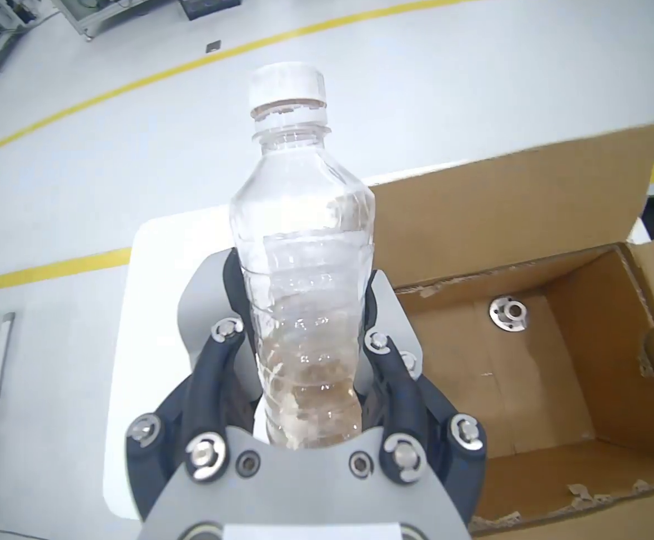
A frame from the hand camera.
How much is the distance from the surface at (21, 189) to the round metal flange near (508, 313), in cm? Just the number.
287.2
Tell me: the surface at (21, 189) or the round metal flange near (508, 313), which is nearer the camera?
round metal flange near (508, 313)
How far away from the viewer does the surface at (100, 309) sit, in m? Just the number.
1.242
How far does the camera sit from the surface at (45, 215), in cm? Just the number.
152.4
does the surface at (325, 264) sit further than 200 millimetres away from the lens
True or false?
False.
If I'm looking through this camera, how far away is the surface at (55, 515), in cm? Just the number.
90.3
